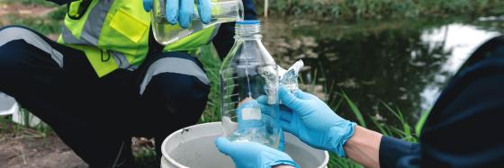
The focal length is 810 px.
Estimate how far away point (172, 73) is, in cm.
154.3
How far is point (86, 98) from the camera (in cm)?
165.7
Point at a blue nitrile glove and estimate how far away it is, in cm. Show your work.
Location: (313, 121)
Edges: (259, 98), (345, 142)
Apparent size = √((345 - 259)² + (142 - 98)²) = 97 px
Real size ≈ 16.5 cm
Distance = focal length · real size / apparent size = 810 · 16.5 / 97 = 137.8 cm
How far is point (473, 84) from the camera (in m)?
1.036
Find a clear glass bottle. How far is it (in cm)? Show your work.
Location: (249, 89)
Edges: (245, 21), (253, 141)
Apparent size = √((253 - 245)² + (141 - 21)²) = 120 px
Real size ≈ 21.7 cm
Distance = focal length · real size / apparent size = 810 · 21.7 / 120 = 146.5 cm
